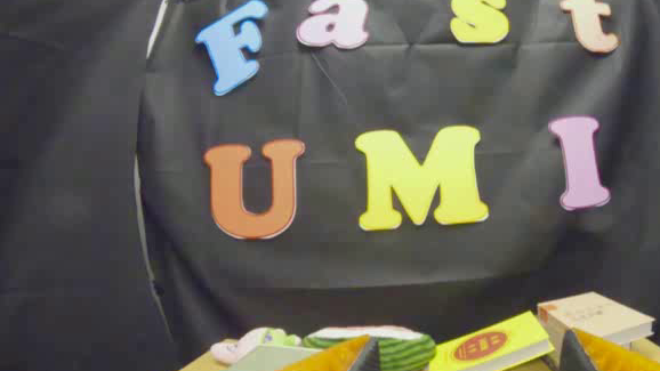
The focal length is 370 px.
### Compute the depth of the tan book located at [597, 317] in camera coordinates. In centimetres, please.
56.2

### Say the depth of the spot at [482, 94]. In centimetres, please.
102.4

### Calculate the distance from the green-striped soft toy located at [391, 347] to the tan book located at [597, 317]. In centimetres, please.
43.8

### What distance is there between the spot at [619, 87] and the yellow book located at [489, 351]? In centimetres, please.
95.7

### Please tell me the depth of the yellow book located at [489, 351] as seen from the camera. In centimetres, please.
63.1

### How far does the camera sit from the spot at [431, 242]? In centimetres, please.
99.9

